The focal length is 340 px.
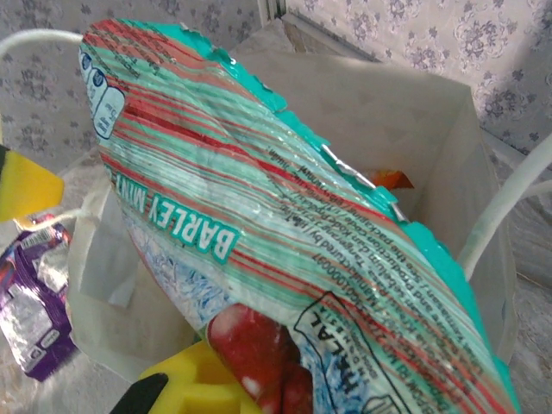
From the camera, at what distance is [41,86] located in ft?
1.536

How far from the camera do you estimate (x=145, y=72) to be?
0.078 metres

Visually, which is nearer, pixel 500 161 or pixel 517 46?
pixel 517 46

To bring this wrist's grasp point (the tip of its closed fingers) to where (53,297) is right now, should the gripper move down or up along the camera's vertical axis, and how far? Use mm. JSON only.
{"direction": "down", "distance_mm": 71}

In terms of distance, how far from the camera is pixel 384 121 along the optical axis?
0.222 metres

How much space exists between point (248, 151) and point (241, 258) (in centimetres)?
2.2

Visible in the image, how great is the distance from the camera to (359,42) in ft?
1.794

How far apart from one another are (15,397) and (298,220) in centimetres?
48.6

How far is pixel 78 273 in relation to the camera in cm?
17.1

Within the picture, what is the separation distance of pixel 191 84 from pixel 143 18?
531mm

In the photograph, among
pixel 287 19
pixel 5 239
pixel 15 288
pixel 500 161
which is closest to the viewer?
pixel 15 288

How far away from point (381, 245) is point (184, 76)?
56 millimetres

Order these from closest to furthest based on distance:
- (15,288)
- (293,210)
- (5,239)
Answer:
(293,210)
(15,288)
(5,239)

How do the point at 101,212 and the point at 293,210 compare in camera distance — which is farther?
the point at 101,212

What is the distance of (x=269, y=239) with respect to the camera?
0.060 meters

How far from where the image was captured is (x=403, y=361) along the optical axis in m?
0.051

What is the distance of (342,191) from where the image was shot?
0.219ft

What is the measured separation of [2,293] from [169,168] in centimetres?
46.2

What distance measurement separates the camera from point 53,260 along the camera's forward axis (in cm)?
40.9

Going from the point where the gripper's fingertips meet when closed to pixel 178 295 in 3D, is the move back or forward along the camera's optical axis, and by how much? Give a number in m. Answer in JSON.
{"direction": "back", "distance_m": 0.025}

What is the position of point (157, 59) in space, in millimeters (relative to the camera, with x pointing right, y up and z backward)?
(-28, 35, -79)

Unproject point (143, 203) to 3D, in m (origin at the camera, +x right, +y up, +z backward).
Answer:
(-0.029, 0.001, -0.072)

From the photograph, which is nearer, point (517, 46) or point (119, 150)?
point (119, 150)

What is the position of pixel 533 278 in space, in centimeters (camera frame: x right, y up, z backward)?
(28.3, -7.8, -36.8)

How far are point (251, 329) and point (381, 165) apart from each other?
0.210 meters

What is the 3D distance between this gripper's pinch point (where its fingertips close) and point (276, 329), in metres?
0.036

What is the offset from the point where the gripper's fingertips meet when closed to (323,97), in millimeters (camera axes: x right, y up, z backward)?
(29, 107, -126)
